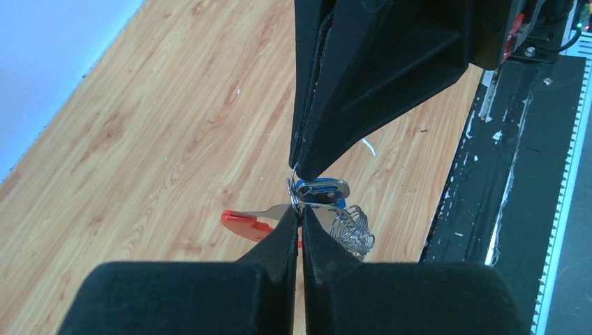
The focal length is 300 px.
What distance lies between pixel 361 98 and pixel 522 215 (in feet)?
1.146

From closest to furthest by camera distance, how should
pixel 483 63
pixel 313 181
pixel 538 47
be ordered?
1. pixel 483 63
2. pixel 313 181
3. pixel 538 47

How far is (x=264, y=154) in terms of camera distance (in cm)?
45.8

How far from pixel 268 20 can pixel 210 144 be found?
0.269 metres

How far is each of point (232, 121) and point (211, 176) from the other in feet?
0.322

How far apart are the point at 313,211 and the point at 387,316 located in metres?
0.101

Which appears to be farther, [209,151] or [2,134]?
[2,134]

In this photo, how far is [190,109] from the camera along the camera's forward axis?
0.522m

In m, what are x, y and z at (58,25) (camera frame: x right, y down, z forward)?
(-0.465, -0.278, 0.571)

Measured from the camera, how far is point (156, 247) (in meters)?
0.436

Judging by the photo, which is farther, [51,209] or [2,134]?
[2,134]

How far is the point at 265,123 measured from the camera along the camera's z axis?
0.478m

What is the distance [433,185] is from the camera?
0.388m

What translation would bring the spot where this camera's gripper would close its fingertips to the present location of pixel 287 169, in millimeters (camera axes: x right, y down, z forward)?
(-19, -19, 291)

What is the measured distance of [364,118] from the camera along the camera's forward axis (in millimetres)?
124

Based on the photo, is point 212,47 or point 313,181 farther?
point 212,47

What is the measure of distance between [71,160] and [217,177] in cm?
29.7

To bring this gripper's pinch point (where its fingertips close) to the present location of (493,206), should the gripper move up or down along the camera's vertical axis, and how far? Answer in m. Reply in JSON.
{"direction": "down", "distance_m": 0.026}

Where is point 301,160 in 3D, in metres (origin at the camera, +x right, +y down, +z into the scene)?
(0.000, -0.004, 0.122)

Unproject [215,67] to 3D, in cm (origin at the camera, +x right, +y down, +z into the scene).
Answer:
(-15.7, -18.9, 54.9)

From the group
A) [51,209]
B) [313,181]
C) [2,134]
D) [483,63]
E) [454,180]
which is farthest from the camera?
[2,134]

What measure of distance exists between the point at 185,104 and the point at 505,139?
0.499 metres

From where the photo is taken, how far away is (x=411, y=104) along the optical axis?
0.404ft

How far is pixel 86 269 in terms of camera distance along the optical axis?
44.7cm

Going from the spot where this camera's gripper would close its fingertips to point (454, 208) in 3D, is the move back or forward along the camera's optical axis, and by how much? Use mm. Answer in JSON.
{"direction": "forward", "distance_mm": 224}

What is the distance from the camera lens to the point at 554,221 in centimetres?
34.2

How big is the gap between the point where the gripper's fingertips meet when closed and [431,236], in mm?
277
